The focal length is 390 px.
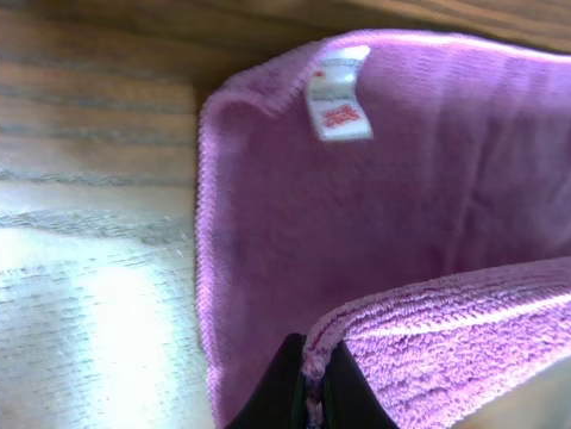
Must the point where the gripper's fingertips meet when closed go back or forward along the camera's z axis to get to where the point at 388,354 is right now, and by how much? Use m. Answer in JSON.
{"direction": "forward", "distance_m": 0.043}

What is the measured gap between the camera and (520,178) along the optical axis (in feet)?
0.699

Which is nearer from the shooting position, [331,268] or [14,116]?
[14,116]

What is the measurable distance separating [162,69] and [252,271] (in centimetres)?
8.1

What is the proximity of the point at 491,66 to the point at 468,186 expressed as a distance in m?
0.059

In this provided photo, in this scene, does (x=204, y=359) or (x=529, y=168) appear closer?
(x=204, y=359)

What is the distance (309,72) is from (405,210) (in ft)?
0.275

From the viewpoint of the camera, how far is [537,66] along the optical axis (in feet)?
0.612

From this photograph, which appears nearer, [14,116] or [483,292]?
[14,116]

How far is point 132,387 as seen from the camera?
0.165 m

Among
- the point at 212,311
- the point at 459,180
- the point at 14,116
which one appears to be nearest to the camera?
the point at 14,116

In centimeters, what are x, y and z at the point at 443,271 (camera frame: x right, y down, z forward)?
(8.5, 3.0, 20.2)

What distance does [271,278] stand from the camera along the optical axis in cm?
16.3

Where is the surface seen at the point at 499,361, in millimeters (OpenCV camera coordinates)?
(96, 66, 167)

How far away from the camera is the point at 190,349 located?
0.169 meters

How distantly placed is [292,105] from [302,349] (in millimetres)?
89

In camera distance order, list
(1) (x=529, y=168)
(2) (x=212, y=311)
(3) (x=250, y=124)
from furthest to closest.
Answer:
1. (1) (x=529, y=168)
2. (2) (x=212, y=311)
3. (3) (x=250, y=124)

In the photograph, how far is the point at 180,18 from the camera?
0.117m

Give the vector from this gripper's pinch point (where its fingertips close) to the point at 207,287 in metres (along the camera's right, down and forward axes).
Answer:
(-0.036, -0.005, 0.060)

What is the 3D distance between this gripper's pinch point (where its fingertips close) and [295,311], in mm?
76

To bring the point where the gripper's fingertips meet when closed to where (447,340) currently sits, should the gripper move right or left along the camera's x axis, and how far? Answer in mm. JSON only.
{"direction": "right", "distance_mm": 59}

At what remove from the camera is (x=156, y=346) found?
16.1 cm

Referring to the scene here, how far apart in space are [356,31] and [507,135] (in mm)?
111

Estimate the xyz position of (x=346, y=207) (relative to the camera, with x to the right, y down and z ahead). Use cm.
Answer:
(2.7, -0.3, 16.9)

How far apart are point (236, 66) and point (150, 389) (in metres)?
0.137

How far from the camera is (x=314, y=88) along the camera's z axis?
141mm

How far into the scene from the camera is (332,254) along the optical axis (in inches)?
6.80
